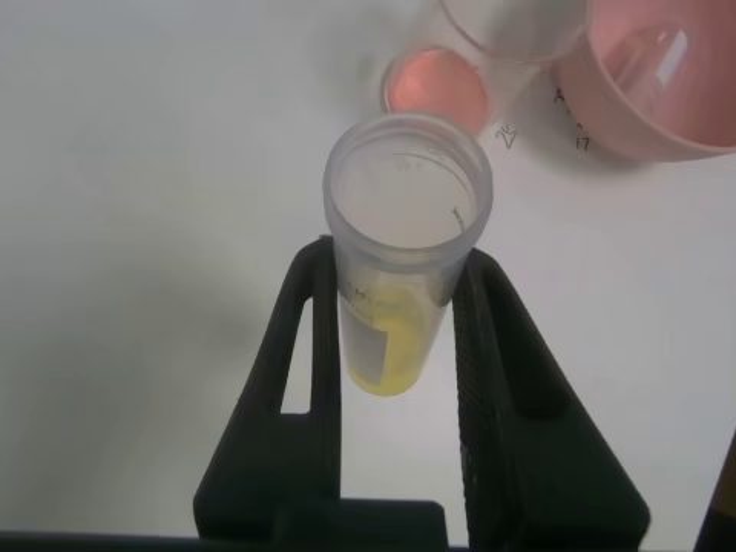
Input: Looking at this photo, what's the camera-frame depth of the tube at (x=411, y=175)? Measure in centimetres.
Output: about 10.5 centimetres
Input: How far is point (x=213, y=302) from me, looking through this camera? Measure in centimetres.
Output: about 28.3 centimetres
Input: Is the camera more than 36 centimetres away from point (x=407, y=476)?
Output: no
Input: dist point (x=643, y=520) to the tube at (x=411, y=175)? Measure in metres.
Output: about 0.072 metres
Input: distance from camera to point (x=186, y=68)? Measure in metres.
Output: about 0.302 metres
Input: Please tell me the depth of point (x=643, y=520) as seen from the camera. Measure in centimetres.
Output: about 6.7 centimetres
